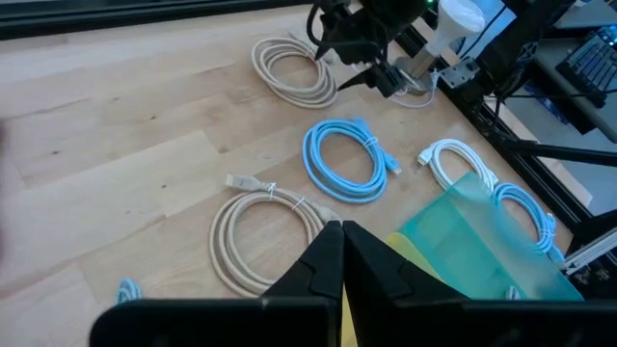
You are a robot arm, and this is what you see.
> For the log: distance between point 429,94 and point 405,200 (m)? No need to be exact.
Around 0.30 meters, point to point.
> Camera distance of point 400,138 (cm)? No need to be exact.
Roughly 57 centimeters from the viewpoint.
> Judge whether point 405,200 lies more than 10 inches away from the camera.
yes
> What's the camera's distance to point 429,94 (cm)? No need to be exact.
I'd estimate 68 centimeters.
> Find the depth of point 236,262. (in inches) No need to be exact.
Maybe 14 inches.
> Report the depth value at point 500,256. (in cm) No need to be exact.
Depth: 52 centimeters.
